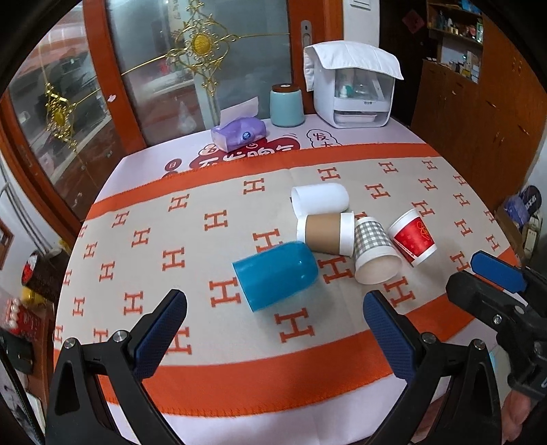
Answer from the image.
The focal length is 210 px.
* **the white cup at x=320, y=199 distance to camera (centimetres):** 33.2
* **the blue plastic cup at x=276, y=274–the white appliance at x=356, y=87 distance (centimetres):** 61.0
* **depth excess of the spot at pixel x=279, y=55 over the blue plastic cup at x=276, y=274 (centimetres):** 30.4
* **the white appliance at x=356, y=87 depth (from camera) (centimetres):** 52.3
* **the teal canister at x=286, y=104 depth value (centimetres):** 57.5
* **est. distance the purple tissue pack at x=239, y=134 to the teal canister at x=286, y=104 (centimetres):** 18.1
